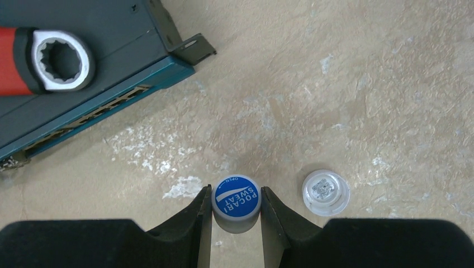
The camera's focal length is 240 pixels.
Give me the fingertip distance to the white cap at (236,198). 1 in away.
